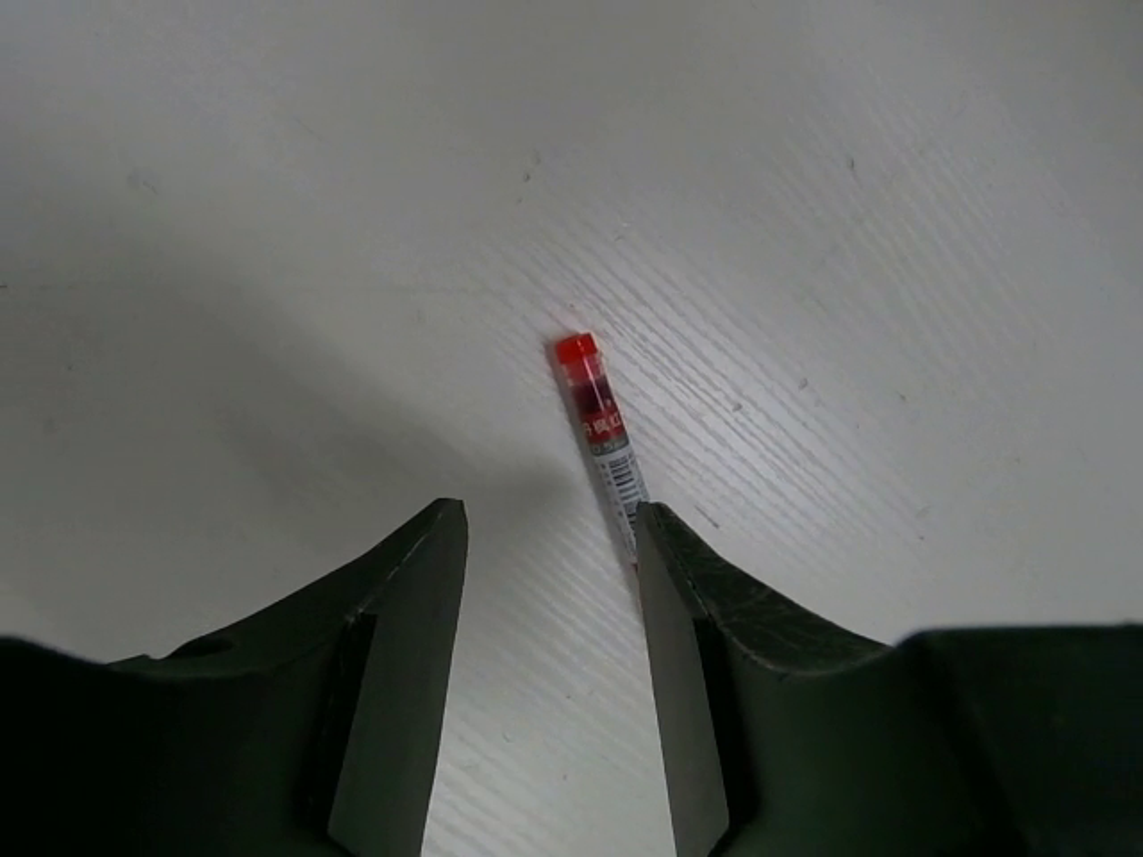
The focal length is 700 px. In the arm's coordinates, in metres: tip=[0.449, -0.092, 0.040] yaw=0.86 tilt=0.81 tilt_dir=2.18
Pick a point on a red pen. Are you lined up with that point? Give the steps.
Red pen: at (577, 352)
Going straight down, the gripper lands at: (528, 494)
Offset right in the picture ≈ 0.011 m
Offset up in the picture ≈ 0.035 m
Picture right, in the arm's axes = (cos(yaw), sin(yaw)) = (cos(0.86), sin(0.86)) = (0.652, 0.758)
Picture up, in the arm's axes = (-sin(yaw), cos(yaw)) = (-0.758, 0.652)
Move = offset right * picture right + offset up * picture up = 0.011 * (0.652, 0.758) + 0.035 * (-0.758, 0.652) = (-0.019, 0.031) m
New position = tip + move = (0.449, -0.092) + (-0.019, 0.031) = (0.430, -0.061) m
Distance to move = sqrt((-0.019)^2 + 0.031^2) = 0.036 m
Lined up (within 0.02 m)? 0.036 >= 0.02, so no
